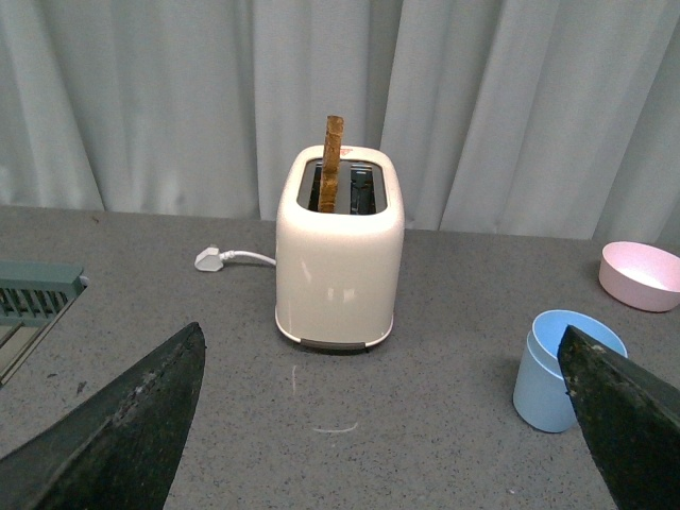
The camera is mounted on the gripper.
Give the depth of pixel (543, 228) relative to the camera.
Answer:
71.1 cm.
Depth comparison between pixel (140, 424) and pixel (222, 379): which is farther?
Answer:
Pixel (222, 379).
For this image, determine the depth of pixel (600, 395).
Answer:
8.5 cm.
Is it pixel (375, 307) or pixel (660, 230) that's farther from the camera?
Answer:
Pixel (660, 230).
How far into the scene is pixel (517, 470), counting from the camera?
Answer:
36.9 cm.
